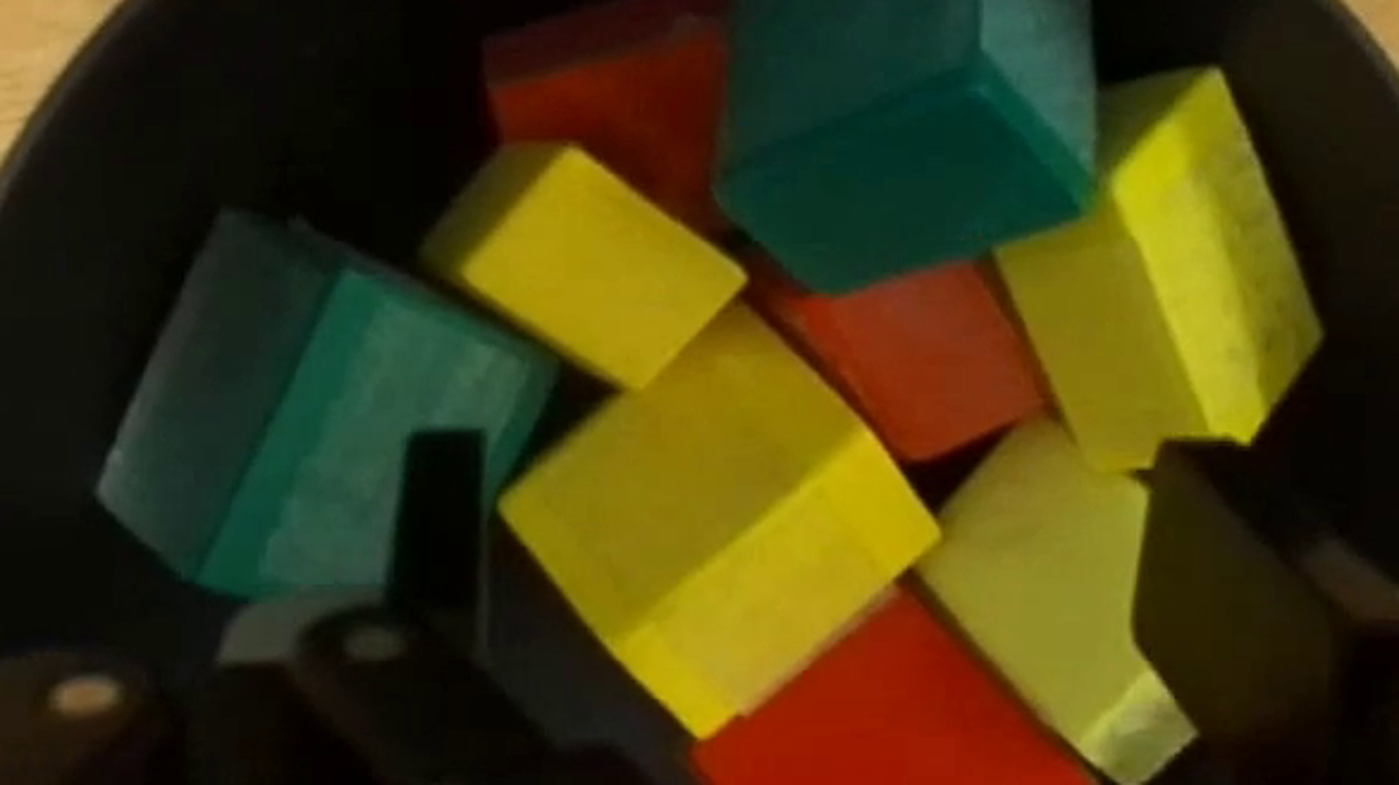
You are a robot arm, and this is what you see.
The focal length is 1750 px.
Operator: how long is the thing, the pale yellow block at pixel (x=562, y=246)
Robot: 1.2 inches
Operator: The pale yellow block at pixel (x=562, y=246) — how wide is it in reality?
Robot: 0.8 inches
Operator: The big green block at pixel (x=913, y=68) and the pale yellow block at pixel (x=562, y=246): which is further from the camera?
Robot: The pale yellow block
